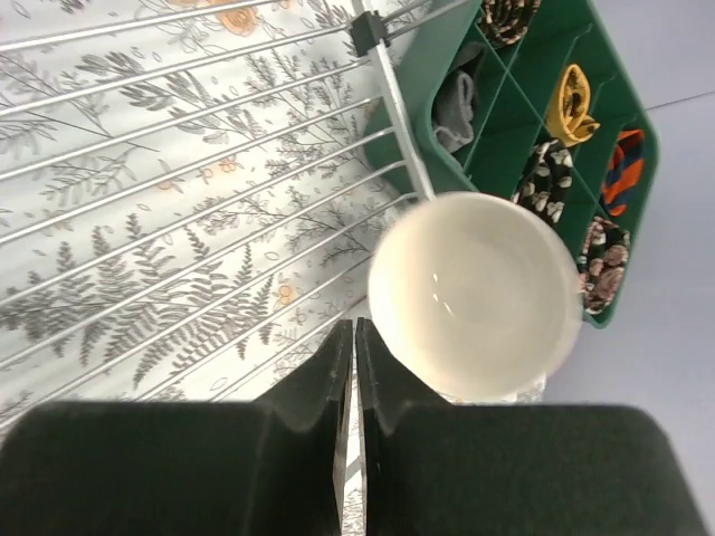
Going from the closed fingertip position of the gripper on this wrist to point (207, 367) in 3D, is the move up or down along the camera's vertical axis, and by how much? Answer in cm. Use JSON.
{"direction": "down", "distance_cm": 4.2}

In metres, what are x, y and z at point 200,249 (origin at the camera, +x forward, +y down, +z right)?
(0.276, -0.015, -0.099)

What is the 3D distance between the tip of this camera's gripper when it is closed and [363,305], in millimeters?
205

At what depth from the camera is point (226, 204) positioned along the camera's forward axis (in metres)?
0.279

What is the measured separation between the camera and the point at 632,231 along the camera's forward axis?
1.500ft

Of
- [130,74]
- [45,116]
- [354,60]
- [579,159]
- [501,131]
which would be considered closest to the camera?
[45,116]

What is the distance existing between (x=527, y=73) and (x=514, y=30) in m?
0.068

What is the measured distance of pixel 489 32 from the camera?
0.334 meters

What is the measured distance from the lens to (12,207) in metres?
0.220

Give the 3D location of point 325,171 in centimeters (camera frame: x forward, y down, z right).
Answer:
(32.8, -7.6, -2.4)

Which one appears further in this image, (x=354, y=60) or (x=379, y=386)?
(x=354, y=60)

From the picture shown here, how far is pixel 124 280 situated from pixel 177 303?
0.032 metres

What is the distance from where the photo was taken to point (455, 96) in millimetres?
305

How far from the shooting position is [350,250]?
1.129ft

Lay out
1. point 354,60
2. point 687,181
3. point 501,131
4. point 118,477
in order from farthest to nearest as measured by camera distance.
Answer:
point 687,181 > point 501,131 > point 354,60 > point 118,477

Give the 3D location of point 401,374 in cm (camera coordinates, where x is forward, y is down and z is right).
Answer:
(9.4, 2.2, 0.9)

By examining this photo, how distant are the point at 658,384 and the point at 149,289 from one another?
19.96 inches

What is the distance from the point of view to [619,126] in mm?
459

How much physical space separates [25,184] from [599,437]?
0.274 meters

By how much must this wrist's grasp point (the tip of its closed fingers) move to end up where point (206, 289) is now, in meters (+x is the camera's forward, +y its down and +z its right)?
(0.130, -0.008, -0.095)

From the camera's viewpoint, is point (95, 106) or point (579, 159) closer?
point (95, 106)

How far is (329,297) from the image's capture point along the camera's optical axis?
0.334m

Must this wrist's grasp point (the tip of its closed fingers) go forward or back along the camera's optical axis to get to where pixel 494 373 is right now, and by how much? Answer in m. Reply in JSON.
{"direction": "forward", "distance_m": 0.079}

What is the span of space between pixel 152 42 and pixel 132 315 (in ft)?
0.524

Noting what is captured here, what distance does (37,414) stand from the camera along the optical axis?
0.111 ft

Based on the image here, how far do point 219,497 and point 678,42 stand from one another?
62.8 centimetres

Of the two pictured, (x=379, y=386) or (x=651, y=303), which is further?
(x=651, y=303)
